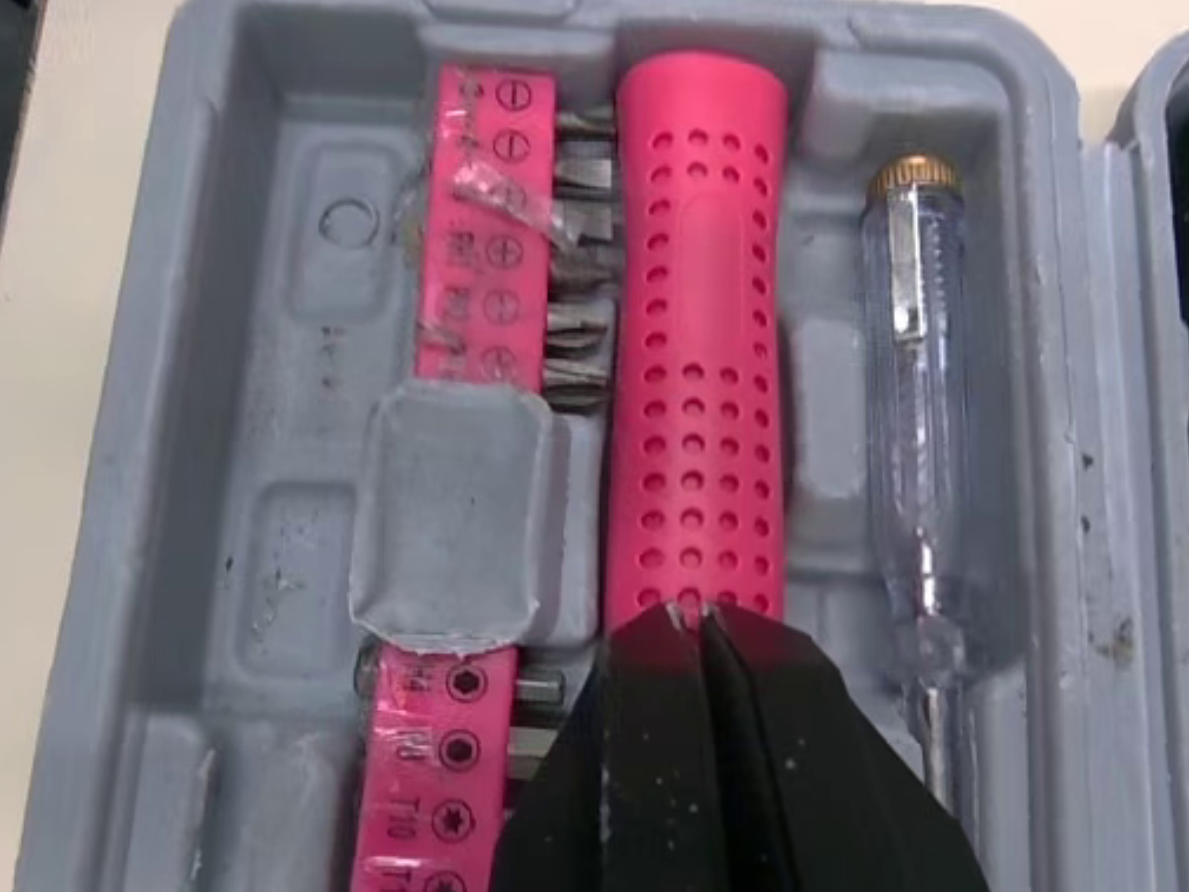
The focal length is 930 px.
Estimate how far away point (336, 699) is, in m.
0.115
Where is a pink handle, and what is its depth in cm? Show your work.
Location: (699, 489)
Endpoints: (621, 340), (777, 344)
Apparent size = √((777 - 621)² + (344 - 340)²) = 156 px
Real size ≈ 2.0 cm
Distance = focal length × real size / apparent size = 930 × 2.0 / 156 = 11.9 cm
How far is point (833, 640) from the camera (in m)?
0.118
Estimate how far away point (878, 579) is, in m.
0.118
